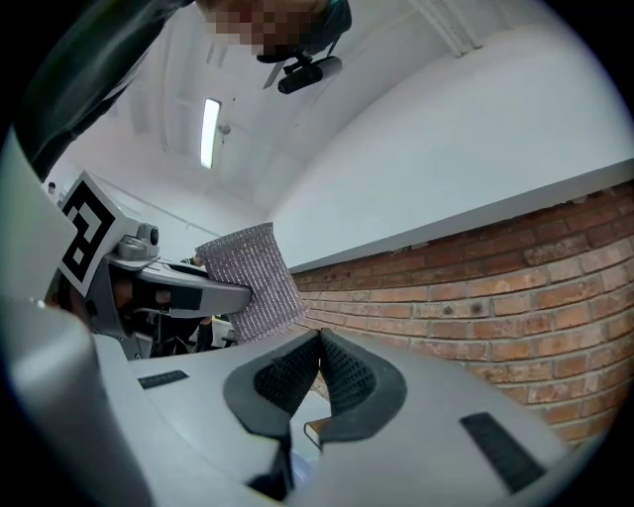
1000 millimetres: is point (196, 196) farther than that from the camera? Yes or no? yes
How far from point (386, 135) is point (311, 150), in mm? 1447 millimetres
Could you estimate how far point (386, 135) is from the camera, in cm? 70.0 centimetres
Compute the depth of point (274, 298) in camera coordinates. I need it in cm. 16.5 centimetres
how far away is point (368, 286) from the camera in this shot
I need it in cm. 63.7 centimetres
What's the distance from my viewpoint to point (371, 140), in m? 0.814 metres
